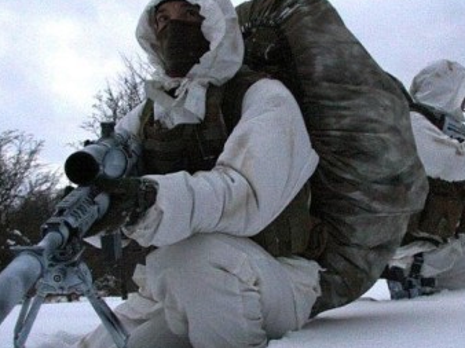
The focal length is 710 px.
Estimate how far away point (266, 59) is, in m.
1.972
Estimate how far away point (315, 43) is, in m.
1.864
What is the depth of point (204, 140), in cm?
170.4
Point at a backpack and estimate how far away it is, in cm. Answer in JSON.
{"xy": [341, 135], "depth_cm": 179.6}
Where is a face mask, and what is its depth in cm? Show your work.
Location: (182, 47)
Opposite edges: (175, 76), (187, 22)
Size in the image = sqrt((187 - 175)**2 + (76 - 22)**2) = 55 px
True size ~ 14.1 cm
Distance = focal length * true size / size in the image = 710 * 14.1 / 55 = 182.0 cm
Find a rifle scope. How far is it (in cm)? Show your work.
Location: (102, 160)
Opposite edges: (65, 174), (138, 146)
Size in the image = sqrt((138 - 65)**2 + (174 - 146)**2) = 78 px
True size ~ 15.6 cm
Distance = focal length * true size / size in the image = 710 * 15.6 / 78 = 142.0 cm
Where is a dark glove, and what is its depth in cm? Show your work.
Location: (125, 201)
Opposite edges: (96, 226), (150, 180)
Size in the image = sqrt((150 - 96)**2 + (226 - 180)**2) = 71 px
True size ~ 13.1 cm
Distance = focal length * true size / size in the image = 710 * 13.1 / 71 = 131.0 cm
